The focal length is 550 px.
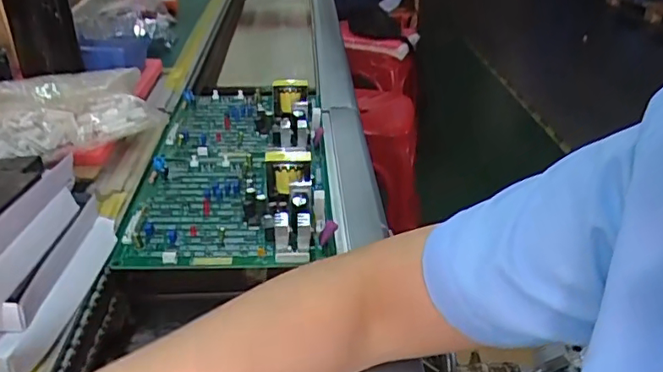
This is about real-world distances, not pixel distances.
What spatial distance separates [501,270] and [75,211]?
350 mm

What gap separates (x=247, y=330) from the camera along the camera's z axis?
304 millimetres

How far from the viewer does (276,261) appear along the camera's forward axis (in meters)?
0.46

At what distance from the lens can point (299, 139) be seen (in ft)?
2.07

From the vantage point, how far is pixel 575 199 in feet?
0.82

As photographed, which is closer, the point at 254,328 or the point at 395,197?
the point at 254,328

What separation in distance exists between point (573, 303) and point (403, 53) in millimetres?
1907

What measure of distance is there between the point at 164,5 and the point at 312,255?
818mm

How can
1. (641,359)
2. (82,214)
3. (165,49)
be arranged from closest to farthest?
1. (641,359)
2. (82,214)
3. (165,49)

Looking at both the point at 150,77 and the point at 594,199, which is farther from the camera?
the point at 150,77

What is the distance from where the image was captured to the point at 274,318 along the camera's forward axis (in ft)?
1.01

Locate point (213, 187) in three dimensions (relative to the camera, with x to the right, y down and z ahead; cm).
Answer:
(-11.9, 0.1, 55.7)

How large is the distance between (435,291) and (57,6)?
53.4 centimetres

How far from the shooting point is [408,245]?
325 millimetres

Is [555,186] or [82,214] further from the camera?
[82,214]

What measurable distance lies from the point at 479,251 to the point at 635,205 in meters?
0.08

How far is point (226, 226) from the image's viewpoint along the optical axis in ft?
1.66

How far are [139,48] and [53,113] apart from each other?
22.9 cm

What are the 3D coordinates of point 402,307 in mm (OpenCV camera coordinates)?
(40, 69, 314)

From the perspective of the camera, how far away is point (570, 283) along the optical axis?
25.0cm

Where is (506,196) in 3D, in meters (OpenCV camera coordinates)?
(0.091, 0.006, 0.290)

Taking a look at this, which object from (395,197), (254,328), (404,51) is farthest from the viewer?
(404,51)

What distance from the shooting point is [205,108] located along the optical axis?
0.73m
